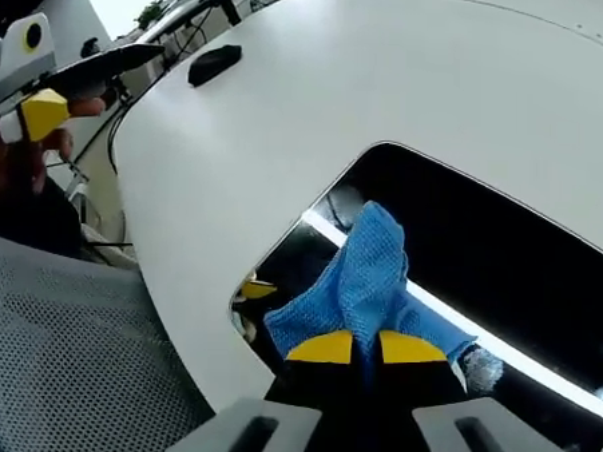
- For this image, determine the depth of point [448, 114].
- About 18.8 cm
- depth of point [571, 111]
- About 14.2 cm
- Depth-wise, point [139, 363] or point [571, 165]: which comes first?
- Point [571, 165]
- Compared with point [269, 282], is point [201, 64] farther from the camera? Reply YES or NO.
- YES
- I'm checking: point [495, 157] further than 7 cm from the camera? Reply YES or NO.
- YES
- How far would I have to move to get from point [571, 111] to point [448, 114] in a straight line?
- About 12.4 cm
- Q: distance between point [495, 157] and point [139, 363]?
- About 30.3 cm
